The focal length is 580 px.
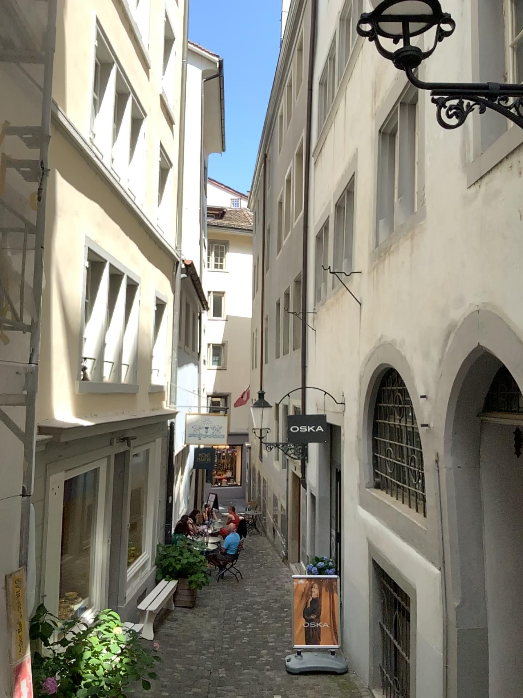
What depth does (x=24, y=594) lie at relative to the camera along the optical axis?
10.5 ft

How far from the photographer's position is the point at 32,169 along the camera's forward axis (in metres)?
2.91

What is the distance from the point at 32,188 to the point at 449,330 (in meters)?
3.01

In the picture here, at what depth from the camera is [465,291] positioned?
162 inches

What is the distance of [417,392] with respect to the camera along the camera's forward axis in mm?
4941

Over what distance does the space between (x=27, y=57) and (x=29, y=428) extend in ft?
6.56

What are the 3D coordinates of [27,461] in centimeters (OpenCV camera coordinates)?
(-129, 62, 321)

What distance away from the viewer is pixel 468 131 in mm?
4102

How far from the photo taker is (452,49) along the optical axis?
4.51m

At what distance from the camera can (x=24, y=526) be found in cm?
319

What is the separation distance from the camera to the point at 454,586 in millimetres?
4520

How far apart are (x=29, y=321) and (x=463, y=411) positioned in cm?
313

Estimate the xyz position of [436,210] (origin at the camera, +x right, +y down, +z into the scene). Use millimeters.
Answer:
(1394, -1101, 4699)

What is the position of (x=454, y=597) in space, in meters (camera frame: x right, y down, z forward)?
(1.49, 1.93, 4.52)

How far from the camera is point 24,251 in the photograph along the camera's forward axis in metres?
3.00
